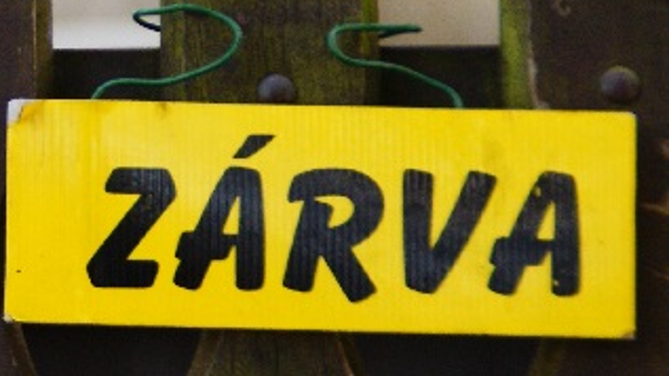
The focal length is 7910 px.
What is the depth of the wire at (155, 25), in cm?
378.0
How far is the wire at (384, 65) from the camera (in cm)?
378.0
